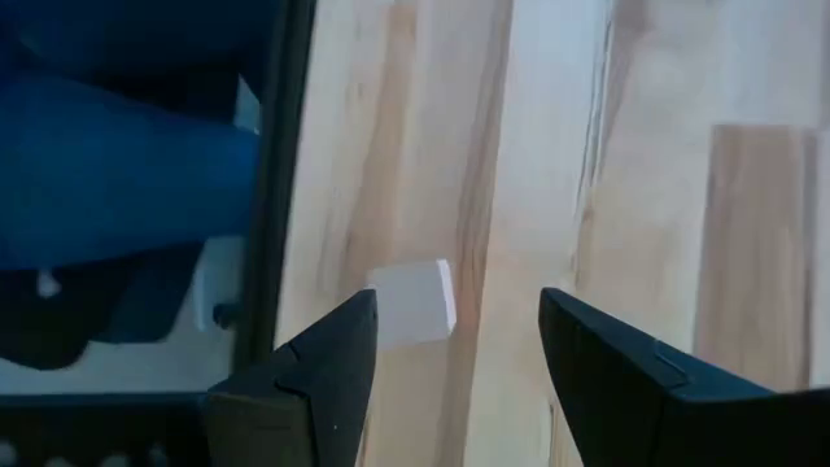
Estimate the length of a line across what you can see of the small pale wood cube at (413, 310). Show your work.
True size: about 3.1 cm
Endpoints: (405, 264), (420, 343)
Apparent size = sqrt((420 - 405)^2 + (343 - 264)^2) = 80 px
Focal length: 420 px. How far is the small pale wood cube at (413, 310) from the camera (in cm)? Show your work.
Distance = focal length * true size / apparent size = 420 * 3.1 / 80 = 16.3 cm
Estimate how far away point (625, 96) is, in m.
0.181
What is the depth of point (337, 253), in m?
0.197
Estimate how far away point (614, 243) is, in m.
0.179
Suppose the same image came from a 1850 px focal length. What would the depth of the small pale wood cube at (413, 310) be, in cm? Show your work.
Distance = focal length * true size / apparent size = 1850 * 3.1 / 80 = 71.7 cm
